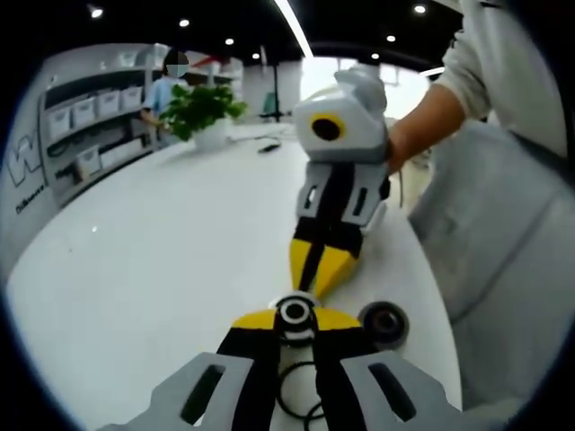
The estimated depth of the surface at 286,376 from the camera is 96 mm.
The straight-line distance between the surface at 286,376 and the surface at 442,171 is 307 mm.
Relative to the camera, the surface at 252,222 sits at a depth of 251 mm.
The distance from the camera to the surface at 370,76 is 109 mm.
When the surface at 307,284 and the surface at 442,171 are compared by distance to the camera, the closer is the surface at 307,284.
From the viewpoint of this photo, the surface at 352,127 is 126 mm away.
The surface at 411,303 is at a depth of 138 mm.
